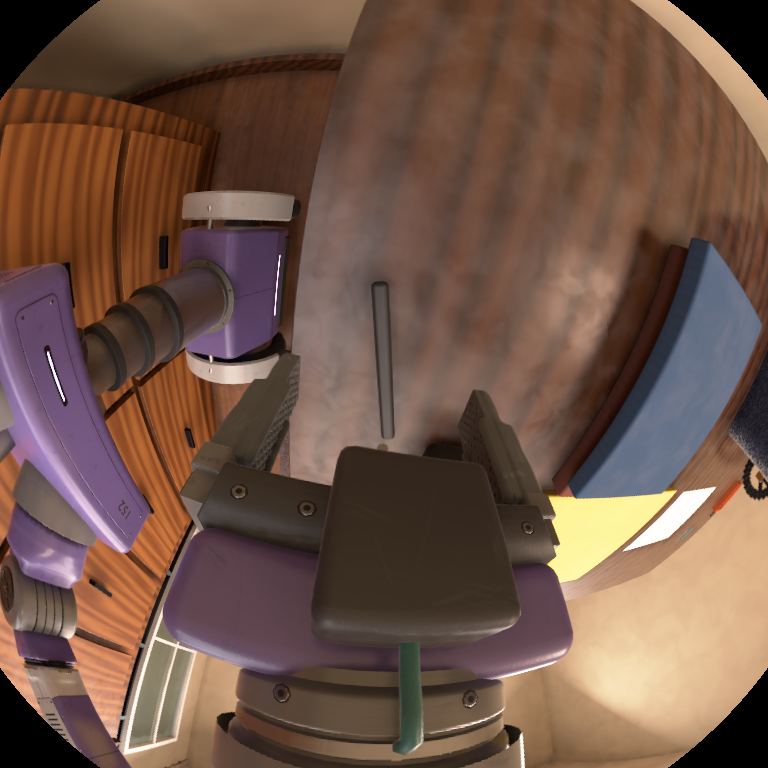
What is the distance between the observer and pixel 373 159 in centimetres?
16.8

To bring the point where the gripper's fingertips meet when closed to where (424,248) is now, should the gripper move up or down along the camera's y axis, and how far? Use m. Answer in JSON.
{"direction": "up", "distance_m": 0.110}

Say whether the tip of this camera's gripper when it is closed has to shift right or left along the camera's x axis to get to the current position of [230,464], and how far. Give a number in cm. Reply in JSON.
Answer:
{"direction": "left", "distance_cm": 4.1}

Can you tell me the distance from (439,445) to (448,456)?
17mm

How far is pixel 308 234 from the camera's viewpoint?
0.200 meters

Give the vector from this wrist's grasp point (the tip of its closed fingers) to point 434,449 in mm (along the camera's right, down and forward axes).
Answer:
(52, 62, 130)

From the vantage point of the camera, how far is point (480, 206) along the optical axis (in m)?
0.184

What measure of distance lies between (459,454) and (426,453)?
35 mm

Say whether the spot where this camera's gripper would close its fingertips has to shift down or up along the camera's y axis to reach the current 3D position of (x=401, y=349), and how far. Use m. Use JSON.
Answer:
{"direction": "up", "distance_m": 0.035}

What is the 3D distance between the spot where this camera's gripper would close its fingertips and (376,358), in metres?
0.093

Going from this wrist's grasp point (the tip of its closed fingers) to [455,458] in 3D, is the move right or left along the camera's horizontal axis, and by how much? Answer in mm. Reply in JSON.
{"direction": "right", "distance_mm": 73}

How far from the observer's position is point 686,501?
442mm

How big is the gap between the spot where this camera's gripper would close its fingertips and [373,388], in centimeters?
11.4

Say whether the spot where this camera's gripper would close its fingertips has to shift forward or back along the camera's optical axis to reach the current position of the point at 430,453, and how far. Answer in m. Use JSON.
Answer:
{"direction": "forward", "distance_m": 0.128}

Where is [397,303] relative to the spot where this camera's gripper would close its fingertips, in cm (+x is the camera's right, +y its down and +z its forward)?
(1.1, -7.1, 7.0)

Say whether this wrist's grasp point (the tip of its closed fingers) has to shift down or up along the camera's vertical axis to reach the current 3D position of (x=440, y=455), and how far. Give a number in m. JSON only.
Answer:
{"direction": "down", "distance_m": 0.067}

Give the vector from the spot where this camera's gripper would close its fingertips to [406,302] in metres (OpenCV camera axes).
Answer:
(0.018, -0.072, 0.070)

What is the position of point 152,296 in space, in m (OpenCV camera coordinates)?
(-0.427, -0.162, 0.394)

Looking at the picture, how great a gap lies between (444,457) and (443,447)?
0.050 feet

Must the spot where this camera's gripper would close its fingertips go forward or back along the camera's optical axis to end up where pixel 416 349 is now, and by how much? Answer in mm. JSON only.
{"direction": "forward", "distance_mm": 91}
